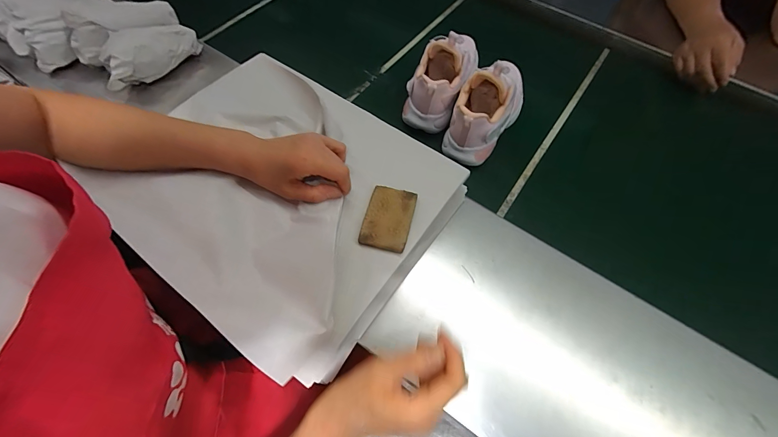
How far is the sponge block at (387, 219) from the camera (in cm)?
36.8
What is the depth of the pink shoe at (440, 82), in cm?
54.3
